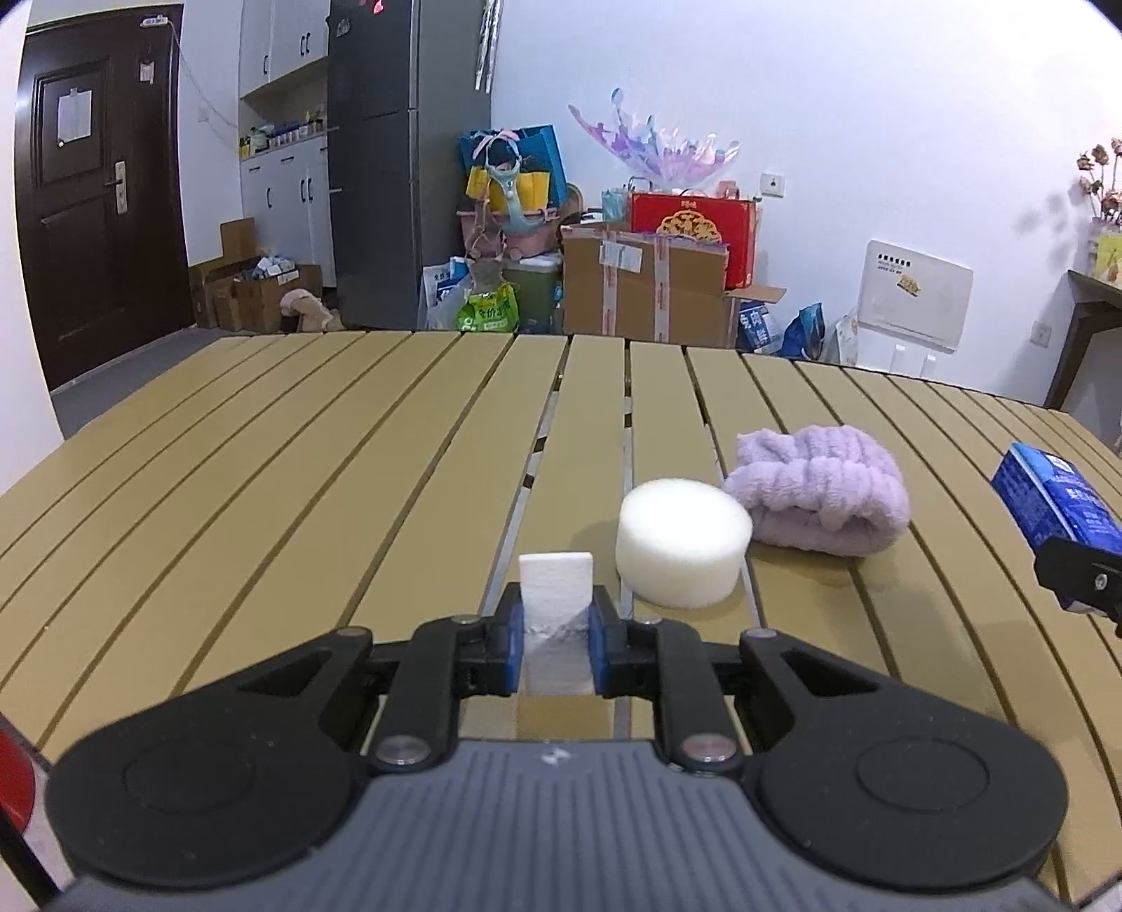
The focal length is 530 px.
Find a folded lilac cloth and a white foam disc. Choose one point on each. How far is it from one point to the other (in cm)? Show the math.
Folded lilac cloth: pixel (821, 488), depth: about 22.1 cm
White foam disc: pixel (682, 541), depth: about 21.0 cm
Difference in the image plane: about 7.3 cm
Depth difference = 22.1 - 21.0 = 1.1 cm
Distance = sqrt(difference in the image plane^2 + depth difference^2) = sqrt(7.3^2 + 1.1^2) = 7.4 cm
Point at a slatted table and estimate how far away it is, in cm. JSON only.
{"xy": [281, 457], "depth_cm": 33.0}
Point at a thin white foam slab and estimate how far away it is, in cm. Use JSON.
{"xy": [556, 586], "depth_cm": 13.1}
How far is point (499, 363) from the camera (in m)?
0.49
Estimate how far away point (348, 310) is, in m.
2.19
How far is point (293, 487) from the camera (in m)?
0.30
